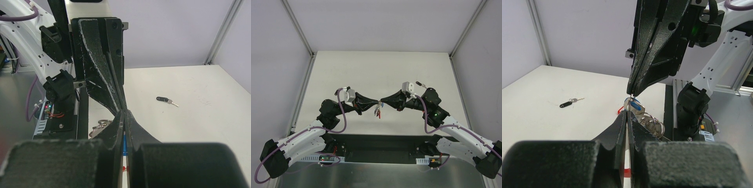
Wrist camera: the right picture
Compare the depth of the surface at (531, 108) and the surface at (687, 20). Which is farther? Answer: Looking at the surface at (531, 108) and the surface at (687, 20), the one further back is the surface at (531, 108).
Find out if the surface at (589, 107) is farther than 90 centimeters from the camera
Write 1 for yes and 0 for no. Answer: 0
How far is the surface at (559, 27) from where the picture was taken? Answer: The distance from the camera to the surface at (559, 27) comes out to 78 centimeters.
From the camera, how far is the surface at (537, 97)? Answer: The surface at (537, 97) has a depth from the camera of 63 centimeters.
Pick the farther one: the surface at (537, 30) or the surface at (566, 130). Answer: Out of the surface at (537, 30) and the surface at (566, 130), the one further from the camera is the surface at (537, 30).
